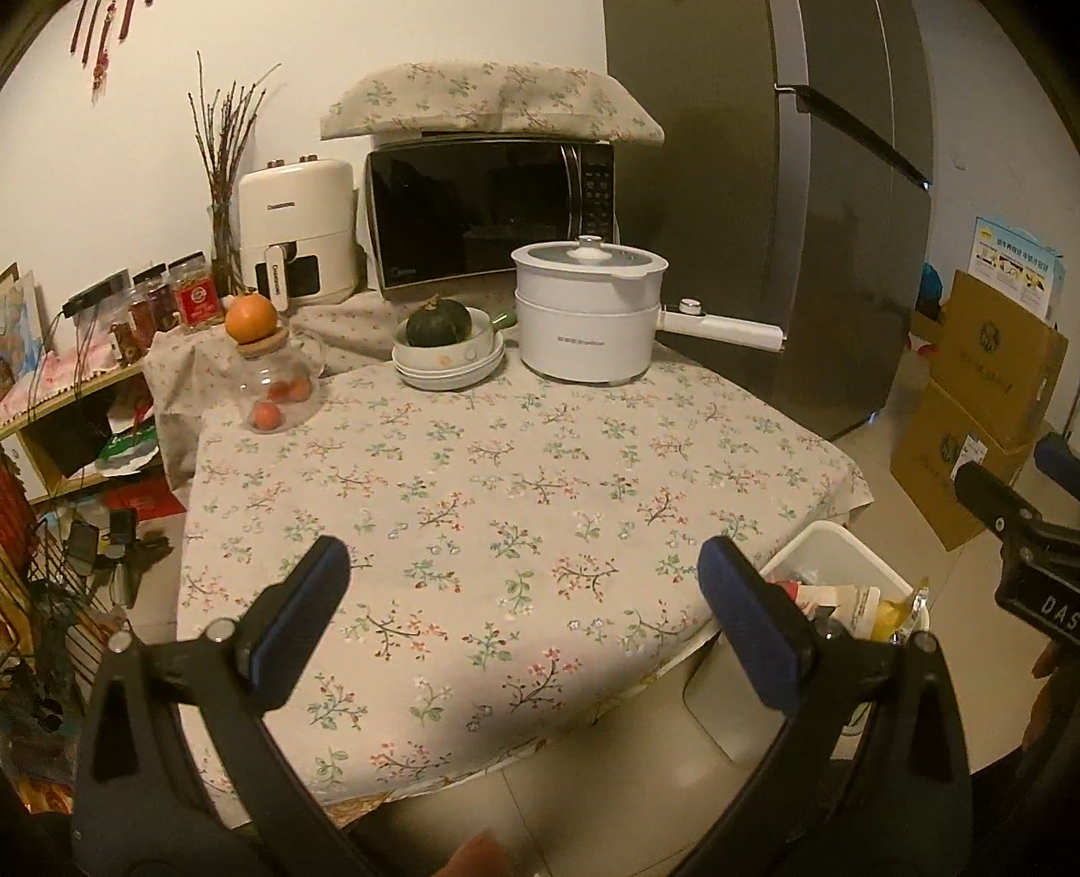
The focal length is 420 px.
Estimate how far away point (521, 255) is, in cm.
57.0
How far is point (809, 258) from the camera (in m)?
0.534
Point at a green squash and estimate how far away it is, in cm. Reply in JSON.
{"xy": [443, 338], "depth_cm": 57.4}
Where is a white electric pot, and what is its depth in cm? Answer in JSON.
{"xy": [588, 318], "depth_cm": 53.4}
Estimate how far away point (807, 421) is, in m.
0.791
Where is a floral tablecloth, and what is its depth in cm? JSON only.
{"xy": [507, 473], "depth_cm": 44.9}
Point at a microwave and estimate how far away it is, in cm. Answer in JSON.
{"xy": [487, 216], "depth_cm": 64.0}
